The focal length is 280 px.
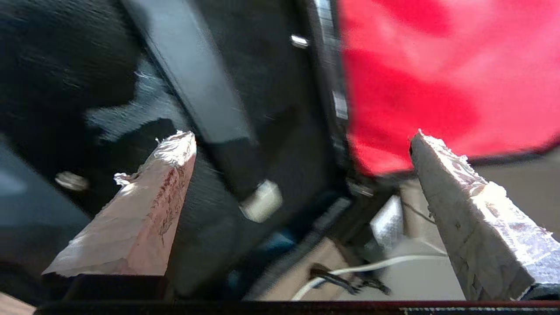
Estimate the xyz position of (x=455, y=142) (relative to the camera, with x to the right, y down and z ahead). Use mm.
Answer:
(143, -13, 231)

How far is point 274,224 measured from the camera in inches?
9.44

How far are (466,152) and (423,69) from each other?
8.4cm

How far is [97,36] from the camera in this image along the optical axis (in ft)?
0.392

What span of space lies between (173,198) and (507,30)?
22.6 centimetres

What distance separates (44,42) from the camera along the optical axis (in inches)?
4.35

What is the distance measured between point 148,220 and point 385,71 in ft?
0.637

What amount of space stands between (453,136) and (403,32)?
9.5cm

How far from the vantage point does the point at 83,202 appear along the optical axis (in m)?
0.139

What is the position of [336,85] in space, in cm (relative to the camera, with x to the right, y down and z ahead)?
(4.2, -5.7, 21.7)

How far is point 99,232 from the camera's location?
0.230ft

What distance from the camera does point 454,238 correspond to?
0.299 feet

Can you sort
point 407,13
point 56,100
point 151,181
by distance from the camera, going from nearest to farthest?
point 151,181, point 56,100, point 407,13

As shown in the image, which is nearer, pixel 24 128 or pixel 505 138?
pixel 24 128

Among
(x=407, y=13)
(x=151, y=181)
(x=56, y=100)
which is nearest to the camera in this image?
(x=151, y=181)

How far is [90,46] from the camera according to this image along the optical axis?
0.391 ft

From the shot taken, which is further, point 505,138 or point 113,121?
point 505,138

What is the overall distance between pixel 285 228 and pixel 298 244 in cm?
1.7

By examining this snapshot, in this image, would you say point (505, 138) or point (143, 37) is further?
point (505, 138)

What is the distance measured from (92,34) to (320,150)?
17.7 centimetres

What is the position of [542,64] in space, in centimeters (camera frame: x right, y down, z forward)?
(17.7, -6.4, 19.0)

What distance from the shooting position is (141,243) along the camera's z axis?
0.235 feet

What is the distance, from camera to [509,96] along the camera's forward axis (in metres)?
0.205
